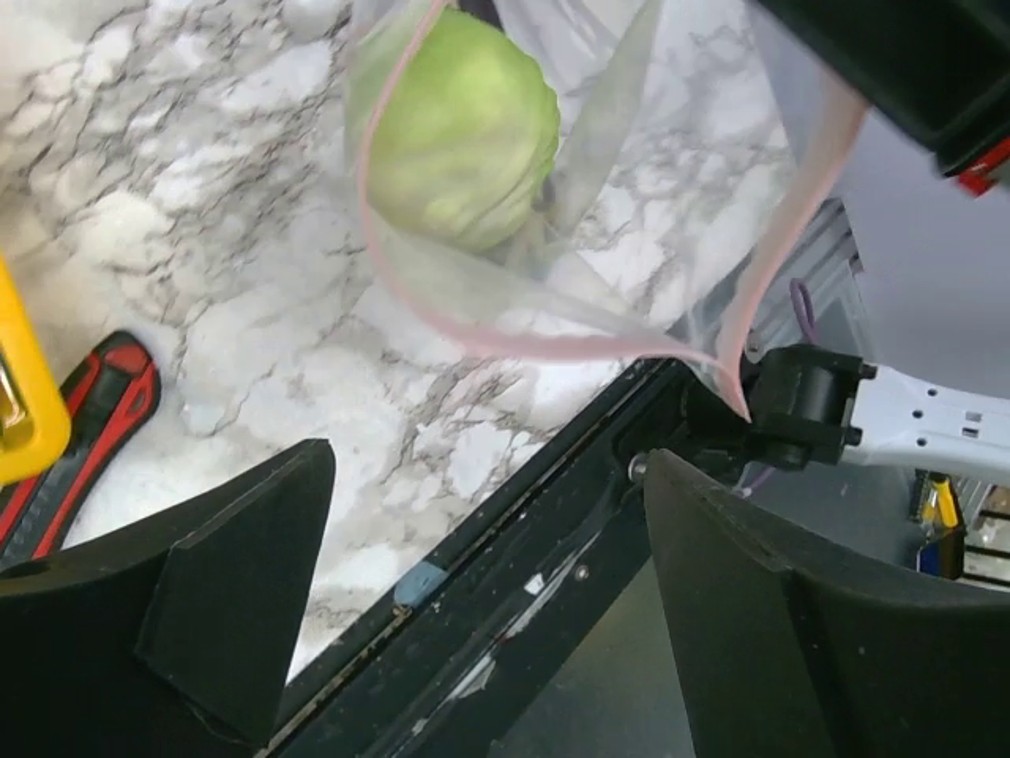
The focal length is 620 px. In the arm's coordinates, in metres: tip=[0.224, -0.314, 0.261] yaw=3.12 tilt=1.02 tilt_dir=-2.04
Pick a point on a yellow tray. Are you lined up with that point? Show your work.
Yellow tray: pixel (33, 411)
Going straight down, the gripper lands at: (255, 421)
Gap right in the image ≈ -0.097 m
Gap up in the image ≈ 0.011 m
Image right, in the arm's axes = (cos(yaw), sin(yaw)) = (cos(3.12), sin(3.12)) = (-1.000, 0.022)
Image up, in the arm's axes = (-sin(yaw), cos(yaw)) = (-0.022, -1.000)
Move = gap right · image right + gap up · image up = -0.097 · (-1.000, 0.022) + 0.011 · (-0.022, -1.000) = (0.097, -0.013) m
Target = tip + move = (0.224, -0.314) + (0.097, -0.013) = (0.321, -0.327) m
Distance to move = √(0.097² + (-0.013)²) = 0.098 m
Lined up (within 0.02 m)? 0.098 ≥ 0.02, so no
